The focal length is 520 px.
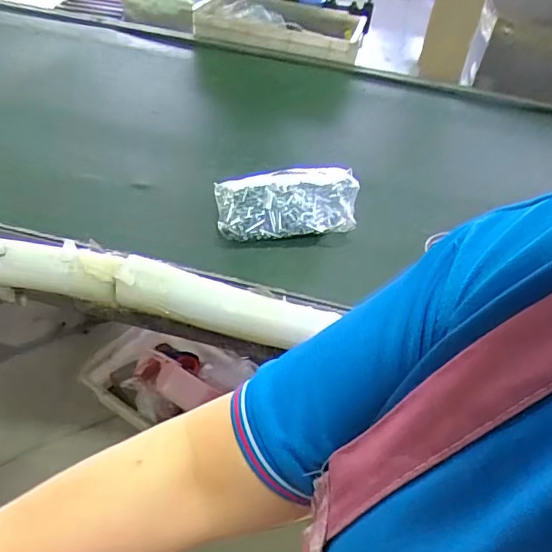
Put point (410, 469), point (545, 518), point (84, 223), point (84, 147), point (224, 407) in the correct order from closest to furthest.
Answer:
1. point (545, 518)
2. point (410, 469)
3. point (224, 407)
4. point (84, 223)
5. point (84, 147)

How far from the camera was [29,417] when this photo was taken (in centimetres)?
170.5

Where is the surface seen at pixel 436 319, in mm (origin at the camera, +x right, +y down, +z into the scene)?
(77, 21, 250)

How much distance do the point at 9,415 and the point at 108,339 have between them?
41.4 cm

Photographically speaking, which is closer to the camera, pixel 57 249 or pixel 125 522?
pixel 125 522

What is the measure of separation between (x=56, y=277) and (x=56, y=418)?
3.692 feet

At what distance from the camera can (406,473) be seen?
216 mm

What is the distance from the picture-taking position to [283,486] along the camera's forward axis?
0.30 meters

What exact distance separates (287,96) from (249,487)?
1.39 m

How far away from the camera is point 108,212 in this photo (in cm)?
113.5

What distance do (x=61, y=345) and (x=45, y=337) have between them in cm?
18.4

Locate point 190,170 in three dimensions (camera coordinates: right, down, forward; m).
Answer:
(-0.205, -0.254, 1.258)

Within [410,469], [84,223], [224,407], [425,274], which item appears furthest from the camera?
[84,223]

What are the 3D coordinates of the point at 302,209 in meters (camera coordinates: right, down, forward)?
(0.049, -0.124, 0.982)

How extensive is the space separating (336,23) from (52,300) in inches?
62.03

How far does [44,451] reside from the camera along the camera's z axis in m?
1.54

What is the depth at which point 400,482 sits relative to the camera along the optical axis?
0.709 ft

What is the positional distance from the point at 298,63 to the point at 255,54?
14.5 cm

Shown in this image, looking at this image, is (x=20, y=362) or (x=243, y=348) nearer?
(x=243, y=348)

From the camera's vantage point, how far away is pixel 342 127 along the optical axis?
1548mm

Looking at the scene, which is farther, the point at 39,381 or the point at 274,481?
the point at 39,381

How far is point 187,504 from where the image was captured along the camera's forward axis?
31.5cm

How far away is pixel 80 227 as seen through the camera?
3.821 ft
